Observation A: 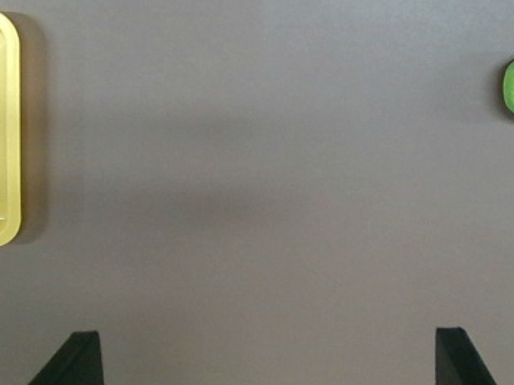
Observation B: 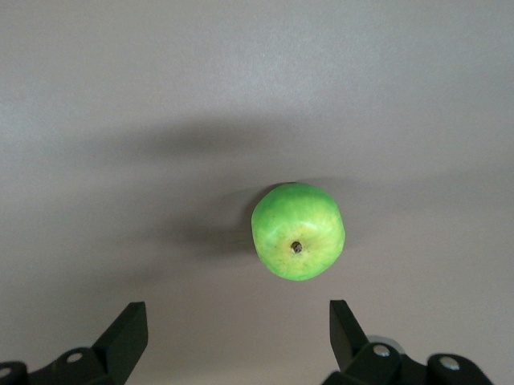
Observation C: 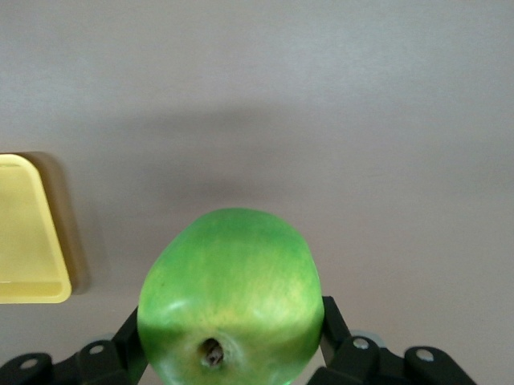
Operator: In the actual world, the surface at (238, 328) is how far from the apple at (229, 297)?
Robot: About 1.1 centimetres.
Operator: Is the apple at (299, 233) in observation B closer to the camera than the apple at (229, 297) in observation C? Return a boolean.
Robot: False
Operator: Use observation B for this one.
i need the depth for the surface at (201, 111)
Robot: About 27.4 centimetres.
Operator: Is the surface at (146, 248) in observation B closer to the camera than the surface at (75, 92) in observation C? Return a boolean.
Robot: True
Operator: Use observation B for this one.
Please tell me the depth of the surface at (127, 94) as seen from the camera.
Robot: About 26.9 centimetres.
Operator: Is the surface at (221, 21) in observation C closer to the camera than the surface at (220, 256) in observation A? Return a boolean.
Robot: True
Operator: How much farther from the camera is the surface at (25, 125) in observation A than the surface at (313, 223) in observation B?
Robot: 41.8 centimetres.
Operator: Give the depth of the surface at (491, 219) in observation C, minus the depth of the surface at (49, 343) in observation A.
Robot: -26.2 centimetres.
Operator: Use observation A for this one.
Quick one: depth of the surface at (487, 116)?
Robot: About 60.4 centimetres.
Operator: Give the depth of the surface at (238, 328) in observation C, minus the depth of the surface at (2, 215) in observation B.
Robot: -18.8 centimetres.
